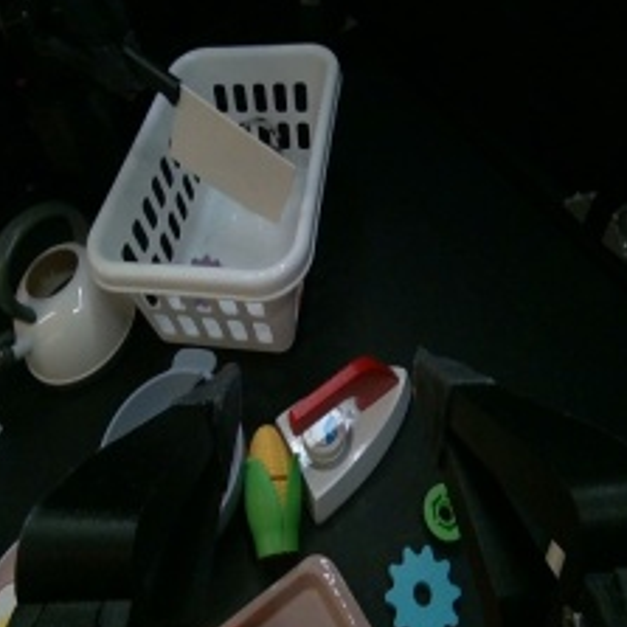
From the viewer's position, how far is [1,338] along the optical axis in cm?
38.0

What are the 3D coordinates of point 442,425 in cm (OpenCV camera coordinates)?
(3.6, 2.4, 12.4)

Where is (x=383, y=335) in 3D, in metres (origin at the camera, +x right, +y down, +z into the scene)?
(0.067, 0.016, 0.427)

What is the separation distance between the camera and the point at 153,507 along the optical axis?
0.251ft

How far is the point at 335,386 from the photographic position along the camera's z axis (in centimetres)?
33.1

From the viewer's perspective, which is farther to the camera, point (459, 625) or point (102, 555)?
point (459, 625)

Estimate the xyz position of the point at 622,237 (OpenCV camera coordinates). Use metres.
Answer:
(0.305, -0.056, 0.438)

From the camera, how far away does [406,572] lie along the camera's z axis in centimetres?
32.0

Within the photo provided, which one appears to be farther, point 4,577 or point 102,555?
point 4,577

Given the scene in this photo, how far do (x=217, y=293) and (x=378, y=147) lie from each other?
32.2 centimetres

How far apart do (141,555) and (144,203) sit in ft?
1.315

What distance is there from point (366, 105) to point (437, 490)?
0.442 meters

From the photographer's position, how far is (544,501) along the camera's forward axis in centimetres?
7.9

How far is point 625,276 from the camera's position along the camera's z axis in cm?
42.8

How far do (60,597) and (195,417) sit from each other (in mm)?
42

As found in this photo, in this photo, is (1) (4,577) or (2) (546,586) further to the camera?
(1) (4,577)

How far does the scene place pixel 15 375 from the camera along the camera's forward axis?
44.3 cm

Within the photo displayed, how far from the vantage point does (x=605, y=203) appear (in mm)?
446

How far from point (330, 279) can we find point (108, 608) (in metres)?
0.410

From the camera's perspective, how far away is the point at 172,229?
1.563 ft

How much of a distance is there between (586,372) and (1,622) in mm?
494

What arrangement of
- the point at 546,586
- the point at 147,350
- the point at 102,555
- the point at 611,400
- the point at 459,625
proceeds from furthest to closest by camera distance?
the point at 147,350, the point at 611,400, the point at 459,625, the point at 546,586, the point at 102,555

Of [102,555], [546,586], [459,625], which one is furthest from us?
[459,625]
